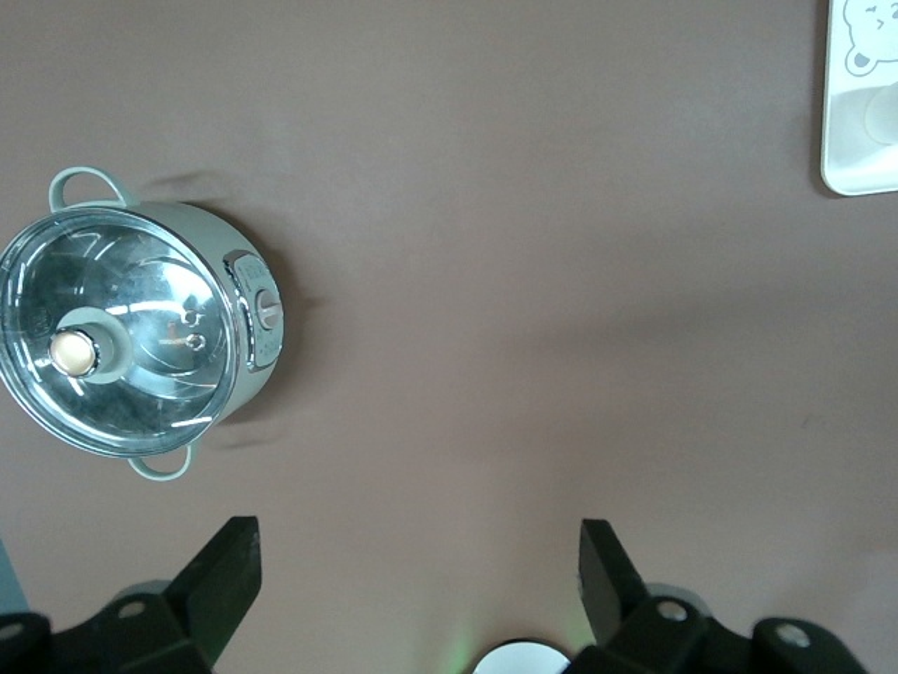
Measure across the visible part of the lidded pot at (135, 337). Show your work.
Physical size ≈ 27.0 cm
Edges: (54, 433), (207, 211)
Size in the image = sqrt((207 - 54)^2 + (433 - 211)^2) = 270 px
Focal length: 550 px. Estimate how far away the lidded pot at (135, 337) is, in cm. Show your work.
Distance from the camera = focal length * physical size / size in the image = 550 * 27.0 / 270 = 55.0 cm
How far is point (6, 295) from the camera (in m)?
0.496
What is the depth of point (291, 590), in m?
0.720
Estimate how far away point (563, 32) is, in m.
0.551
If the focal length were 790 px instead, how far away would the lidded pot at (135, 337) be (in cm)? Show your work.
Distance from the camera = focal length * physical size / size in the image = 790 * 27.0 / 270 = 79.0 cm
